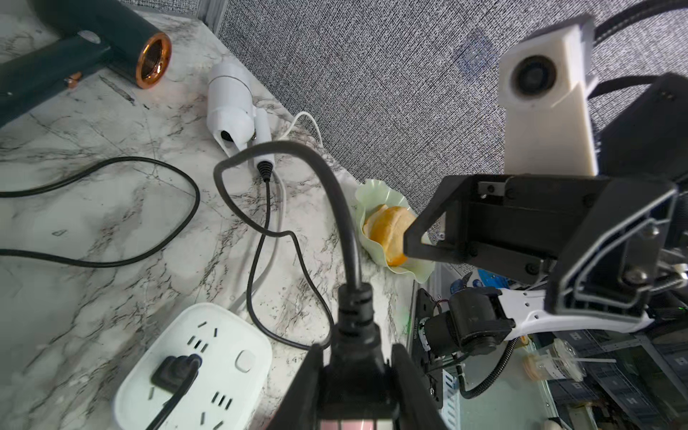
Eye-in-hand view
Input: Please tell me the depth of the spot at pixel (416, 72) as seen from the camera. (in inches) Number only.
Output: 19.9
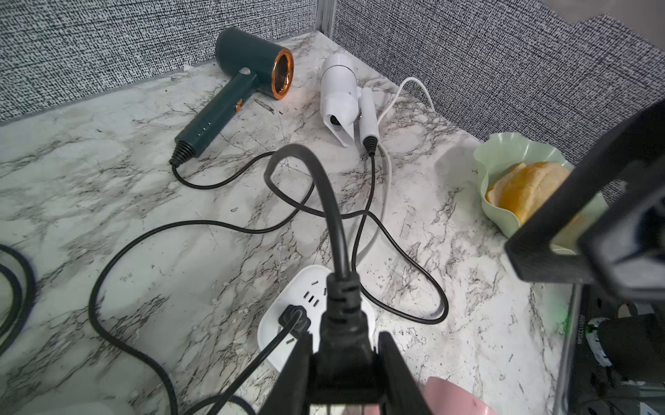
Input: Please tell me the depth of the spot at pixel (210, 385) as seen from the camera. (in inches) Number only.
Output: 8.1
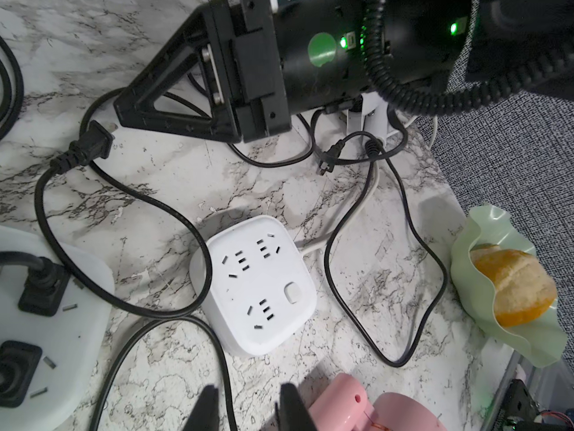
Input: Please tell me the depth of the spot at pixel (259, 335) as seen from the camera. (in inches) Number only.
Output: 8.6
